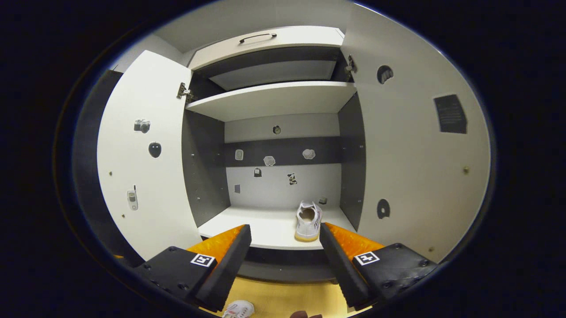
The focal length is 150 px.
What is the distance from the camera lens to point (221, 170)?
0.571 meters

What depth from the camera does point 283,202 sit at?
0.596 m

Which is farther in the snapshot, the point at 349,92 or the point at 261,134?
the point at 261,134

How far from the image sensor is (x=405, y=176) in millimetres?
158

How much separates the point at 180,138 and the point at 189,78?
226 mm

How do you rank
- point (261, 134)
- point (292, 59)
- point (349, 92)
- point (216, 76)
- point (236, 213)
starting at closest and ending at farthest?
point (349, 92)
point (292, 59)
point (216, 76)
point (236, 213)
point (261, 134)

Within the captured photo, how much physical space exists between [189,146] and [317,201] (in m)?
0.539

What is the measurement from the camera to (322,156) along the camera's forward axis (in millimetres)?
565

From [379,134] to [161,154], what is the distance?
48.6 cm

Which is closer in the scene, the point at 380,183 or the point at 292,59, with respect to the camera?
the point at 380,183

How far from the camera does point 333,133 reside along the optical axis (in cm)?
55.3

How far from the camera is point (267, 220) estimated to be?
472mm

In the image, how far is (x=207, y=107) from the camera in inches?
14.30

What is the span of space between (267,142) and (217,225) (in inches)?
16.41

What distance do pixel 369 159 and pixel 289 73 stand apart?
1.473 feet

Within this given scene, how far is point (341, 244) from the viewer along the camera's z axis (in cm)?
9.0

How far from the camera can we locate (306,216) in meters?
0.392

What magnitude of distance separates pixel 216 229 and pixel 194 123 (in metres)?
0.398

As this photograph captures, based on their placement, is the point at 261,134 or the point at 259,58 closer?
the point at 259,58

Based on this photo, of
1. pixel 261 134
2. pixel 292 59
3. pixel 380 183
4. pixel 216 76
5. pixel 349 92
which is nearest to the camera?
pixel 380 183

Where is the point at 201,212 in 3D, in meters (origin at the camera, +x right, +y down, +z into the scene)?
(-0.276, 0.190, 0.394)

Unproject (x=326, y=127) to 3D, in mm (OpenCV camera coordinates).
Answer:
(177, -166, 556)

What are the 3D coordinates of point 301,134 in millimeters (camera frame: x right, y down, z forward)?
(74, -129, 573)
